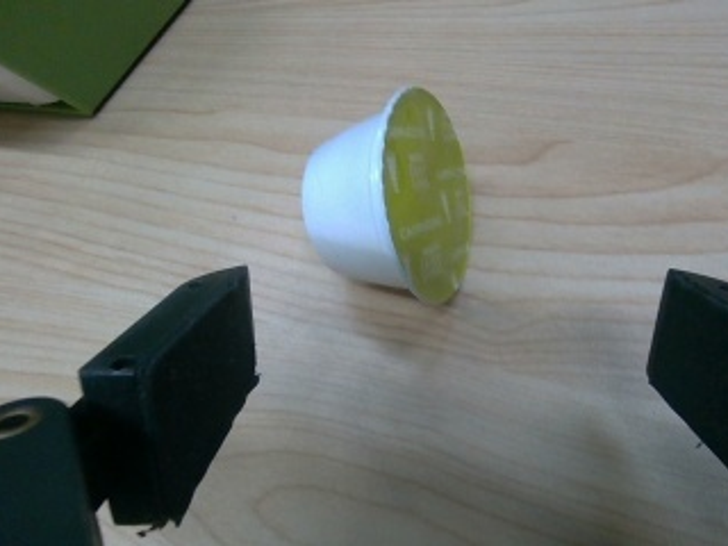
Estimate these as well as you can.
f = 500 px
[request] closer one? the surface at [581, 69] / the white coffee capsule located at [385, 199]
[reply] It looks like the white coffee capsule located at [385, 199] is nearer.
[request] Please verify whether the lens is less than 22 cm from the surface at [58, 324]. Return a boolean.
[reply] true
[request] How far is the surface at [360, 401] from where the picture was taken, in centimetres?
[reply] The surface at [360, 401] sits about 13 cm away.
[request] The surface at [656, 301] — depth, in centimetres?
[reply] Maybe 13 cm.
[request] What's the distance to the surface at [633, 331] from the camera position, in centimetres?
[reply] Looks like 12 cm.
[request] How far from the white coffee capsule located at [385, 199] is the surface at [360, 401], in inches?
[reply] Best guess: 2 in.
